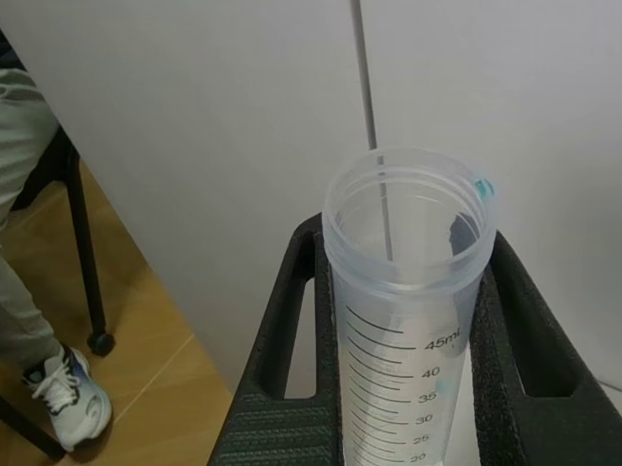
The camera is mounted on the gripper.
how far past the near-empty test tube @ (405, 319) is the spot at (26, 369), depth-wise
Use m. 1.169
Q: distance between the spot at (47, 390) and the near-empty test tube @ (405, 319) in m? 1.355
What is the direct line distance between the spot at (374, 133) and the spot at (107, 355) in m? 1.303
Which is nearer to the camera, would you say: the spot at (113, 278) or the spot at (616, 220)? spot at (616, 220)
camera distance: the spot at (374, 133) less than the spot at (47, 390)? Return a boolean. true
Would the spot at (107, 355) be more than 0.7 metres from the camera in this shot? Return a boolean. true
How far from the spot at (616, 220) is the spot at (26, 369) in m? 1.326
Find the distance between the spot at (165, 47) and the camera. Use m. 0.391
